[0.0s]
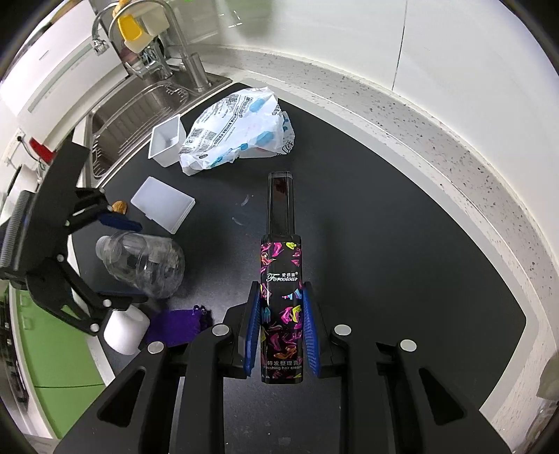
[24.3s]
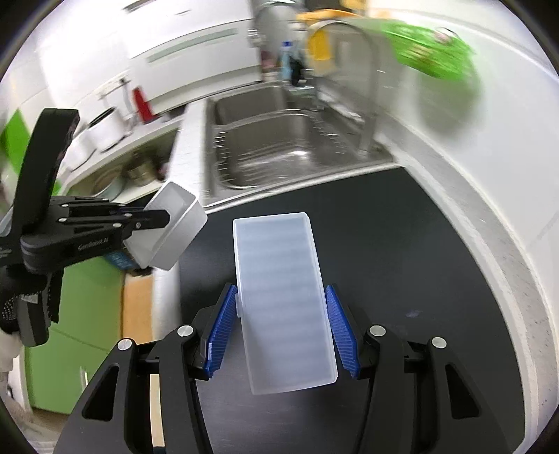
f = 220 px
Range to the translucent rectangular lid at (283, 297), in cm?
Approx. 11.6 centimeters

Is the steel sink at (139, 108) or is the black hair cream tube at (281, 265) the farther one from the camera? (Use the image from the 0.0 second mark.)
The steel sink

